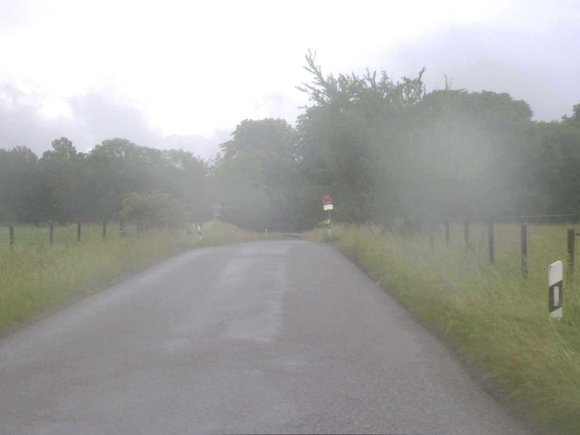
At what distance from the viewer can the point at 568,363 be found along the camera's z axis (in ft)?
29.1

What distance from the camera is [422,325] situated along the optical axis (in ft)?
51.8

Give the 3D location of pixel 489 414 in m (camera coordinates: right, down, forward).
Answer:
(1.47, 1.45, 9.14)

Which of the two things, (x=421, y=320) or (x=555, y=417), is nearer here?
(x=555, y=417)

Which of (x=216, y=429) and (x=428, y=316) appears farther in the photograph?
(x=428, y=316)

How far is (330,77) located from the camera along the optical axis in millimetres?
56017

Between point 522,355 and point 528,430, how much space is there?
0.99 meters

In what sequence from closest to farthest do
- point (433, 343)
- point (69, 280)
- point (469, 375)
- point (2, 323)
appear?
point (469, 375), point (433, 343), point (2, 323), point (69, 280)

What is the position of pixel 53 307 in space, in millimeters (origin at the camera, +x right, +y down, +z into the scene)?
(-3461, 1302, 18212)

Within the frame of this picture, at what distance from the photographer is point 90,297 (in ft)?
68.3

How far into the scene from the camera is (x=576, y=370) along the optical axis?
875cm

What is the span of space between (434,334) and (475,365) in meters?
2.78

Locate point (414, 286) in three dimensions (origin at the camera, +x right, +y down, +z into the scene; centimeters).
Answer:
(212, 116, 2111)

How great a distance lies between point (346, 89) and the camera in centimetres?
5603

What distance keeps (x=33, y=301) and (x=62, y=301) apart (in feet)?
3.75

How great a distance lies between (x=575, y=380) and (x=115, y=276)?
1707 cm

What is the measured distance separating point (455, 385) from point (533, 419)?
1.18m

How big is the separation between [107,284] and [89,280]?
1.20 m

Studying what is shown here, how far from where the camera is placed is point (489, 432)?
335 inches

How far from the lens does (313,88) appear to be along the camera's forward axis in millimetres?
58746

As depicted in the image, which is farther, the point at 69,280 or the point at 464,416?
the point at 69,280

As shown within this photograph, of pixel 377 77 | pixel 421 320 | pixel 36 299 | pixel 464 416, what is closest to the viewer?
pixel 464 416

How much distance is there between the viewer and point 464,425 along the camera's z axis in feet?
28.6
